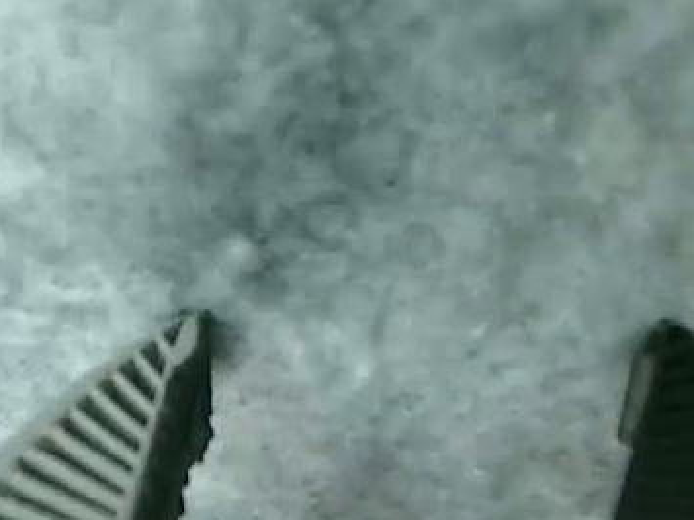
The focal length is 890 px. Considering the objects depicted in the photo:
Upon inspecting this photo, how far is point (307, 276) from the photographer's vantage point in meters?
0.115

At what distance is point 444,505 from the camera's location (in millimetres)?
149

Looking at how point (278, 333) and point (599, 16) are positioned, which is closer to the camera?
point (599, 16)

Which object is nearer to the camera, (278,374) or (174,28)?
(174,28)

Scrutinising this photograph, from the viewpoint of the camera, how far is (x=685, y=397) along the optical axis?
0.353 ft

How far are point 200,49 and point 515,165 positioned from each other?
0.037 metres

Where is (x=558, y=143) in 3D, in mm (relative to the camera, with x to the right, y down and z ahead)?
(23, -13, 100)

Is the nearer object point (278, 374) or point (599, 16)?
point (599, 16)

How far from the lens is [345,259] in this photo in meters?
0.113

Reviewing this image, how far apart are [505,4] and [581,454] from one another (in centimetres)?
7.5

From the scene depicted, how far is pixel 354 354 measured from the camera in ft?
0.410

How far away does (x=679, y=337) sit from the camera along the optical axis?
117 mm

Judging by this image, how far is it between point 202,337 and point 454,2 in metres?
0.055

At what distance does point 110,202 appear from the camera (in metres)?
0.107

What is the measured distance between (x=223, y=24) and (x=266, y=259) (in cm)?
3.3

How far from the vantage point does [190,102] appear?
9.8 centimetres

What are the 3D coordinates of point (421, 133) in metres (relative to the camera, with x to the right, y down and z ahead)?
(0.008, -0.014, 0.099)

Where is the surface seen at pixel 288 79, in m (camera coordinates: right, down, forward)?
(-0.006, -0.020, 0.095)

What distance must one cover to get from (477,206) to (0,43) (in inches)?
2.23

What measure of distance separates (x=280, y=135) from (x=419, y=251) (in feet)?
0.078

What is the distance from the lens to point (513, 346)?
0.401ft
